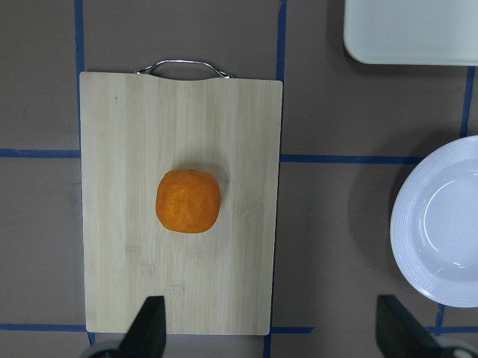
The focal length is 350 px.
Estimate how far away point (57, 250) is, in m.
0.452
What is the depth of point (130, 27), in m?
0.414
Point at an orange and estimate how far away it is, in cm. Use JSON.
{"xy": [188, 198], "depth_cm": 37.0}
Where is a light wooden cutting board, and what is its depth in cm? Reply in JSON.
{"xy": [148, 126], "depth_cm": 42.5}
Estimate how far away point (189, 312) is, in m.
0.460
